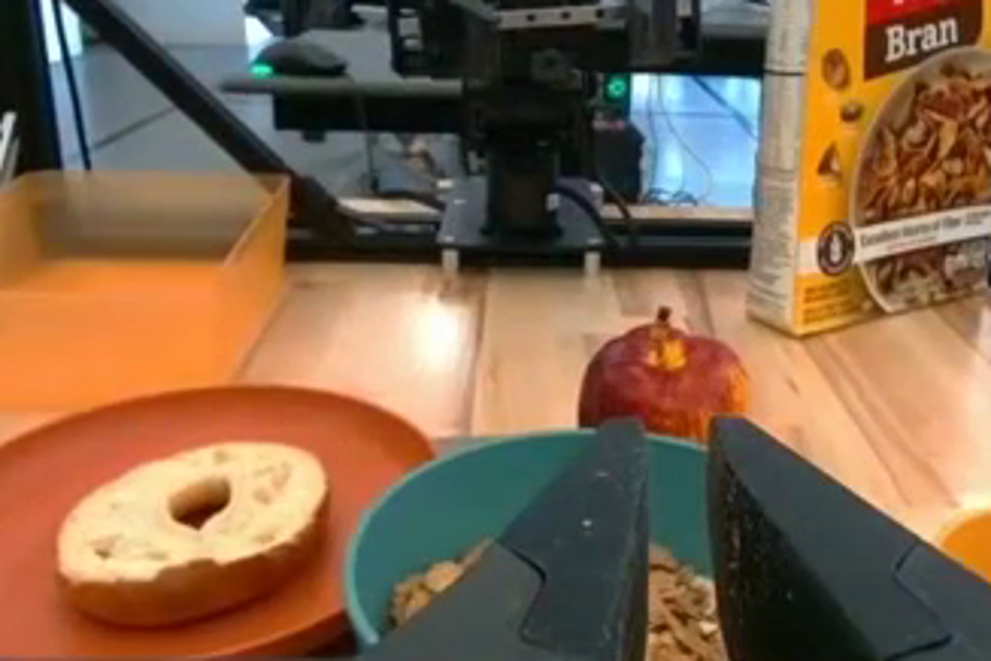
Operator: Can you tell me the distance from the gripper's fingers to the bowl at (425, 550)? No need to be exact.
Robot: 23 cm.
